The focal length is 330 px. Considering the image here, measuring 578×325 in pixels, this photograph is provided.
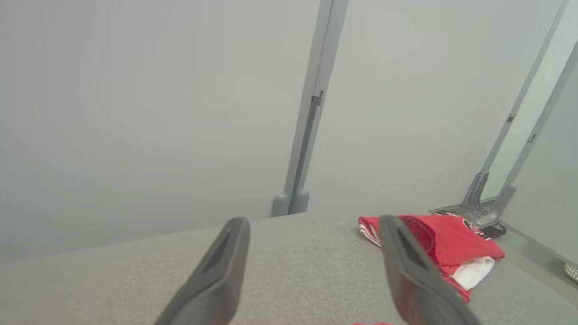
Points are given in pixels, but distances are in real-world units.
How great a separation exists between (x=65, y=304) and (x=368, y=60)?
75.6 centimetres

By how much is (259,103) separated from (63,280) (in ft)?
1.628

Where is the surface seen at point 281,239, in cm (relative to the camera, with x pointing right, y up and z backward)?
(-0.9, -10.3, -43.5)

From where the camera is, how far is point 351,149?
3.022 ft

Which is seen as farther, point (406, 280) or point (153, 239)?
point (153, 239)

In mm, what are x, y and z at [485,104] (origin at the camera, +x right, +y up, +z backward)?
(716, 215, -1161)

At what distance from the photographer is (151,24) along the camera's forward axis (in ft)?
1.868

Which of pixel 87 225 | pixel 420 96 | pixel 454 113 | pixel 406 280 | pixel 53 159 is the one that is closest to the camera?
pixel 406 280

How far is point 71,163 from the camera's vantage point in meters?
0.590

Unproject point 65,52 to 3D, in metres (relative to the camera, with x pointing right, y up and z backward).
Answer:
(-0.330, 0.162, -0.528)

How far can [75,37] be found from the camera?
526 millimetres

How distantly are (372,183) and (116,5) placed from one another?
77.8 centimetres

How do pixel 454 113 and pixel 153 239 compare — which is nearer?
pixel 153 239

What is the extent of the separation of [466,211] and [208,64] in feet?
4.101

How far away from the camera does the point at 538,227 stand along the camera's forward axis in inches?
46.48

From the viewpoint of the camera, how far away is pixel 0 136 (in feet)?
1.726

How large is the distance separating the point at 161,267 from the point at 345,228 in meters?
0.261

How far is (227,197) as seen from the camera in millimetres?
780

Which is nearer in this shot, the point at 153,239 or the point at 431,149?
the point at 153,239

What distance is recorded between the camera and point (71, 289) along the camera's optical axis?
303 mm

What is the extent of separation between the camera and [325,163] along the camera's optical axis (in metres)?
0.893

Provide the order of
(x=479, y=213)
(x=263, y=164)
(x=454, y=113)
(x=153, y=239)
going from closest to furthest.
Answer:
1. (x=153, y=239)
2. (x=263, y=164)
3. (x=454, y=113)
4. (x=479, y=213)

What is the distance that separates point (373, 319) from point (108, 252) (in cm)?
29.4
